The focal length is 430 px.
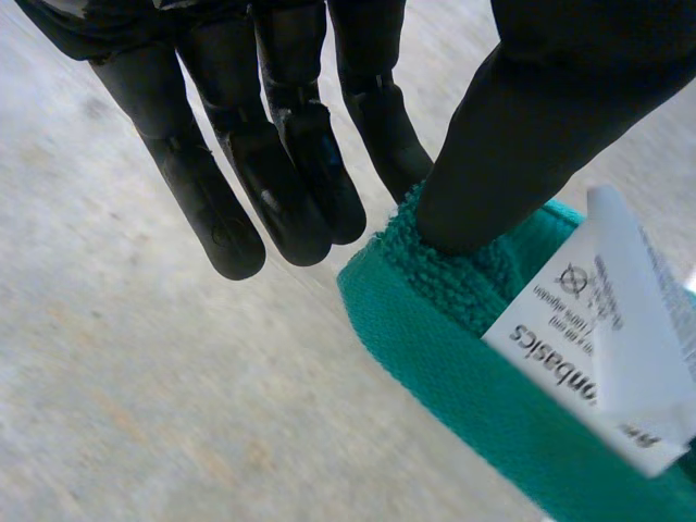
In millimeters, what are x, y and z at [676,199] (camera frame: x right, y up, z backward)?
(687, 137, -886)

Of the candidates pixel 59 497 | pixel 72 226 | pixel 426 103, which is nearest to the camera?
pixel 59 497

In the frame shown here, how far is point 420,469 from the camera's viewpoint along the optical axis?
668mm

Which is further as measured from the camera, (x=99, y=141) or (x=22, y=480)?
(x=99, y=141)

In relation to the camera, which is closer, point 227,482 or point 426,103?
point 227,482

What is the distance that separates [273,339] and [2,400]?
0.402m

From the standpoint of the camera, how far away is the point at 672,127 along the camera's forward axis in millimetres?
942

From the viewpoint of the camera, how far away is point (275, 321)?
707 millimetres

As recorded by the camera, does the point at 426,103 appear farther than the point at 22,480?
Yes

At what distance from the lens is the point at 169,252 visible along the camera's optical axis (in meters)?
0.719

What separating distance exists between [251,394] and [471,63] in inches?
31.80

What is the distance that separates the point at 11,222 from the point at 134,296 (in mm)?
244

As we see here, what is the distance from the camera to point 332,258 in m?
0.755

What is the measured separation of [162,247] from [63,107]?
33.6 cm

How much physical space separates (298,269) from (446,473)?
16.10 inches

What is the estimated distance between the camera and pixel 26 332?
2.149 feet

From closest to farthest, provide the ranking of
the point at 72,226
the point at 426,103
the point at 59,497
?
the point at 59,497 < the point at 72,226 < the point at 426,103

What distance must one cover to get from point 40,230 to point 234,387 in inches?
16.46

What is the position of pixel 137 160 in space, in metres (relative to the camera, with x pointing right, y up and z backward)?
(-0.379, 0.187, -0.761)

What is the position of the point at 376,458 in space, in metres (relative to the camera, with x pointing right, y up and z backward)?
(0.043, -0.303, -0.665)

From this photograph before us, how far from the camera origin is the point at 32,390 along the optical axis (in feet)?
2.075

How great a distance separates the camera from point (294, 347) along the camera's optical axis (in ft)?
2.293

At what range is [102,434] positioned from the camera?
2.056ft
